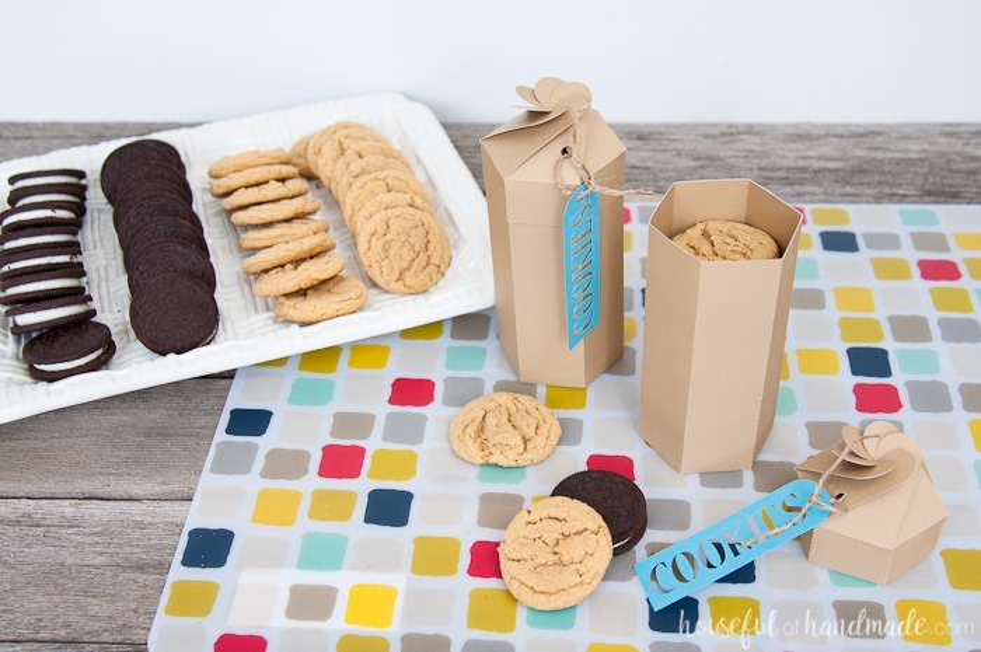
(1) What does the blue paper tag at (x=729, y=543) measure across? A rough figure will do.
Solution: The width across the blue paper tag at (x=729, y=543) works out to 2 cm.
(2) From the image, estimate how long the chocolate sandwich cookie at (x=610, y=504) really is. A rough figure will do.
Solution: Physically, the chocolate sandwich cookie at (x=610, y=504) is about 4 cm in length.
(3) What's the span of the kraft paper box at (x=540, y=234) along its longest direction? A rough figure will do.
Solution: The true length of the kraft paper box at (x=540, y=234), not its pixel size, is 15 cm.
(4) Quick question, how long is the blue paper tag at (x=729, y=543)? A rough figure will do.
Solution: Along its longest axis, the blue paper tag at (x=729, y=543) measures 10 cm.
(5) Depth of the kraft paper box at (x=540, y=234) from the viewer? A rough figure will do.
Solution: From the look of it, the kraft paper box at (x=540, y=234) is 75 cm from the camera.
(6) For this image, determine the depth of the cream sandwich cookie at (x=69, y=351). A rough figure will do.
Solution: The camera's distance to the cream sandwich cookie at (x=69, y=351) comes out to 81 cm.
